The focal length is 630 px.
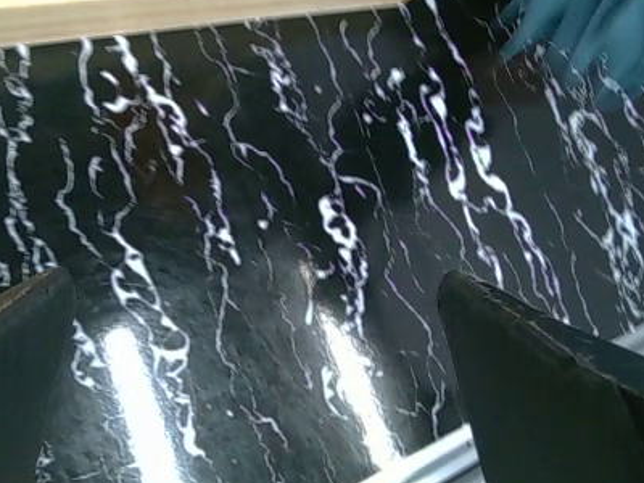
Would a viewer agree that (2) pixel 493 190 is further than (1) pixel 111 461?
Yes

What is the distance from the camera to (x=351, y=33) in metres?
0.533

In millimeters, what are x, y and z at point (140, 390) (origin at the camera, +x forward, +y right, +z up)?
(394, -115, -94)

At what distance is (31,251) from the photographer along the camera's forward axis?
0.377 metres

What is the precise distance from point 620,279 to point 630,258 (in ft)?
0.092

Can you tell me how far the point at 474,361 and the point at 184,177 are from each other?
335 mm

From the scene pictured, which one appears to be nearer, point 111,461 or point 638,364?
point 638,364

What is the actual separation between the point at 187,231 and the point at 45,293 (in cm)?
30.9

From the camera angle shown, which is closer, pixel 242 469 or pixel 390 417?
pixel 242 469

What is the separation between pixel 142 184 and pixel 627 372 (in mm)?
373

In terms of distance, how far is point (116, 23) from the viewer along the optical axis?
0.409 m

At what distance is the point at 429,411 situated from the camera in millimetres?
495

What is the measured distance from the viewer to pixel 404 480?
0.474 m

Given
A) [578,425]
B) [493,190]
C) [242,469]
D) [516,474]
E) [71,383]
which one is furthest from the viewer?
[493,190]

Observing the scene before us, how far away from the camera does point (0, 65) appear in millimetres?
388

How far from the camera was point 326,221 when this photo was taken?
48.4 cm

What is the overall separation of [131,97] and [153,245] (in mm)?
107

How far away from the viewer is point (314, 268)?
471 millimetres

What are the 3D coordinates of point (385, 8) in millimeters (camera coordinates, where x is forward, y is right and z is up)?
(557, 57, 209)

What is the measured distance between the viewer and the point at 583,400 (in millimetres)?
89

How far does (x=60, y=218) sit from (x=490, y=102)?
1.315 ft

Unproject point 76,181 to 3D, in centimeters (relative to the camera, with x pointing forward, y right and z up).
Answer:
(39.8, -16.1, 3.9)

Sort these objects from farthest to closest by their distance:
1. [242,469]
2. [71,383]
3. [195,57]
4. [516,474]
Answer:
[195,57] > [242,469] > [71,383] > [516,474]
